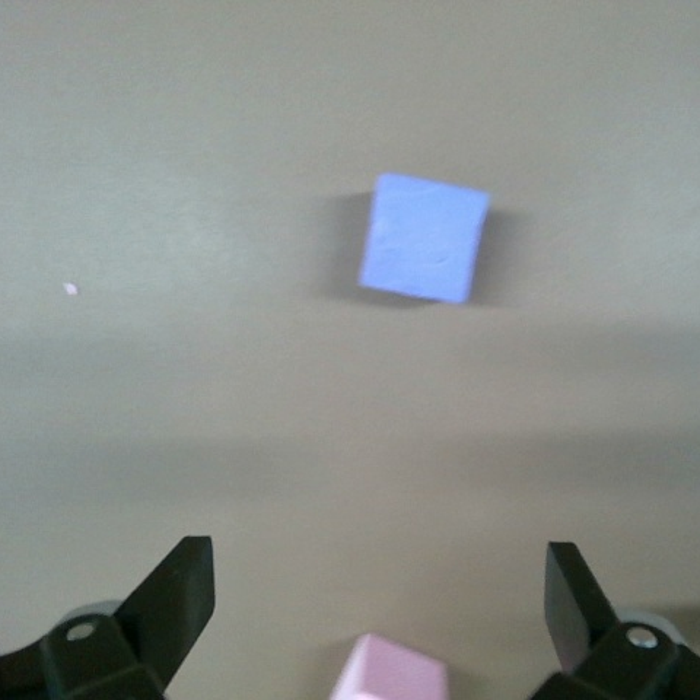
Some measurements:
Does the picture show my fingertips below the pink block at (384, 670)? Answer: no
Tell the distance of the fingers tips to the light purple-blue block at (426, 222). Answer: 192 millimetres
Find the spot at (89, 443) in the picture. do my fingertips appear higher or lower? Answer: lower
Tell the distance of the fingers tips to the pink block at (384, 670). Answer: 251 millimetres
